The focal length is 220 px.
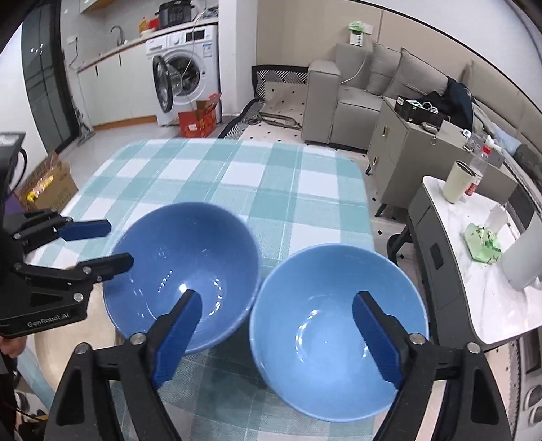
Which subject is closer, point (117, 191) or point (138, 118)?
point (117, 191)

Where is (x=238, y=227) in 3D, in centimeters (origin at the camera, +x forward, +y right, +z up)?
(23.7, -3.5, -0.7)

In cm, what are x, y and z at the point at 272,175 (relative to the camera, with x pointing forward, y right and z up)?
(43.7, 0.3, 8.9)

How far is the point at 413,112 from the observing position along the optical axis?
2.029 ft

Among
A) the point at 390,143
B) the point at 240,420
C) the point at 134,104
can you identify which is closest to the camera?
the point at 240,420

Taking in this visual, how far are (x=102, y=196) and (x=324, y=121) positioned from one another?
126.8 centimetres

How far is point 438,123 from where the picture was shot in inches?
24.31

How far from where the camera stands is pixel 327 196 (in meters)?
0.40

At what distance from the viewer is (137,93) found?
1548 millimetres

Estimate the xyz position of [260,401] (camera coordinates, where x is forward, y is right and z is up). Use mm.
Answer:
(180, -13, -195)

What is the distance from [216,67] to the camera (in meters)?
1.31

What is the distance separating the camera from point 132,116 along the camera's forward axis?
5.733 ft

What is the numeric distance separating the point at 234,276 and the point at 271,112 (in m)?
1.91

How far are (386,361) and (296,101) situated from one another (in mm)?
2204

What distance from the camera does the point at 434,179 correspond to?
63.9 centimetres

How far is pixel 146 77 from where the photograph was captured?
4.634ft

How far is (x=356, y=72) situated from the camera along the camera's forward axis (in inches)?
56.02

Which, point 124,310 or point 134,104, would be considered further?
point 134,104

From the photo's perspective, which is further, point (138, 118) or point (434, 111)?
point (138, 118)

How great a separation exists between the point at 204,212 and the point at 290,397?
0.695 ft

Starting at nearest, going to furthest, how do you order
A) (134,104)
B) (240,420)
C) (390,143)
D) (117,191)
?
(240,420)
(117,191)
(390,143)
(134,104)

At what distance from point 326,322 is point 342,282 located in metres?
0.05

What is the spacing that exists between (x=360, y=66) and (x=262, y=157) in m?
1.61
